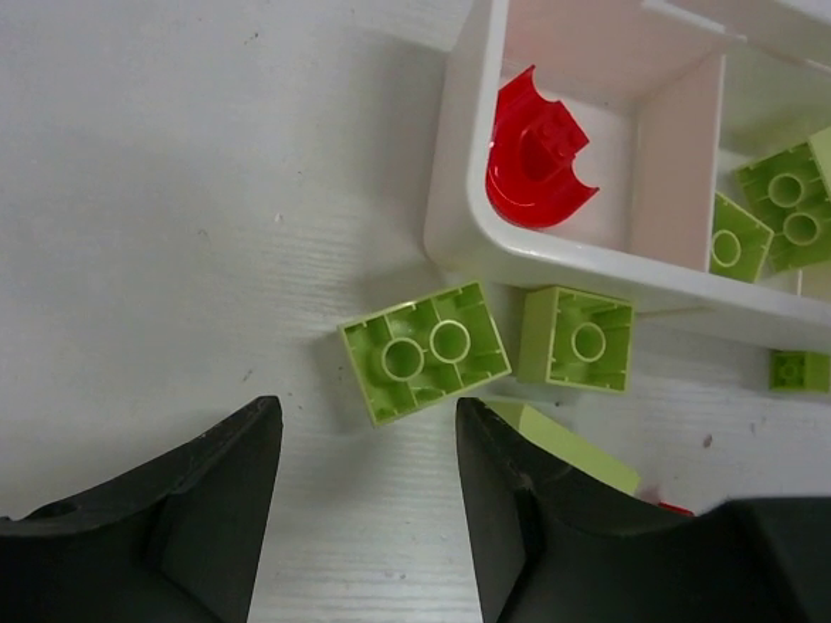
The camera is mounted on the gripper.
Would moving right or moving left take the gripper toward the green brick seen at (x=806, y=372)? right
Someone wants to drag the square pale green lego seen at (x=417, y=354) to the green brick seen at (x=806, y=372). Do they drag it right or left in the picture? right
